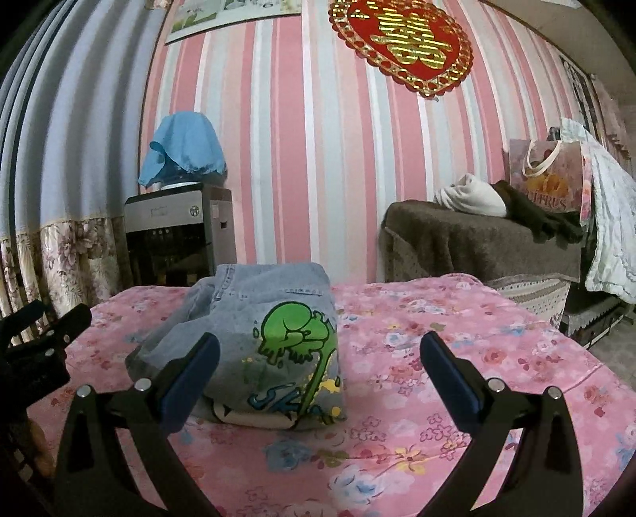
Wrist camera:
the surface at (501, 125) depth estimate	0.914 meters
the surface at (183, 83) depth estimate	0.848 meters
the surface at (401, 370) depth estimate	0.255 meters
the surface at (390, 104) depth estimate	0.910 meters
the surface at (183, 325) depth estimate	0.214 meters
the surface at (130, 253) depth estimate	0.711 meters
